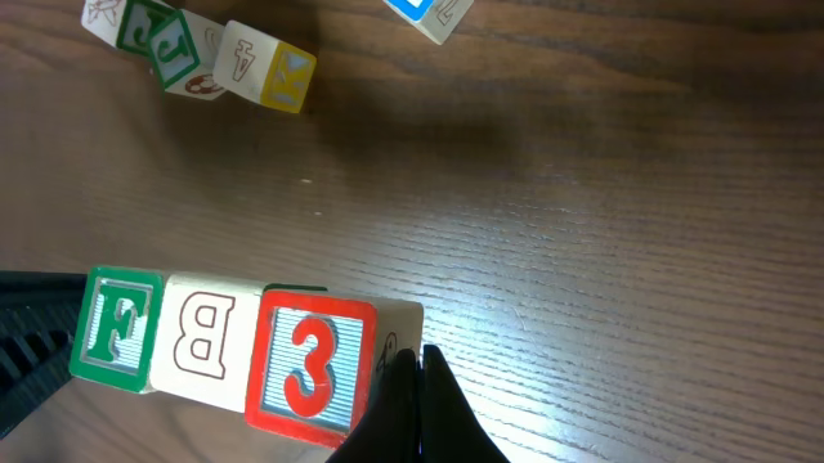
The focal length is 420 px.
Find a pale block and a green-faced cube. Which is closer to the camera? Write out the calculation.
Pale block: pixel (264, 70), depth ≈ 18.1 cm
Green-faced cube: pixel (112, 349), depth ≈ 10.8 cm
Depths: 10.8 < 18.1
Answer: green-faced cube
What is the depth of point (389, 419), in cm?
6.3
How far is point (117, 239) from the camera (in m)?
0.28
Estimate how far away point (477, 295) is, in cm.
18.9
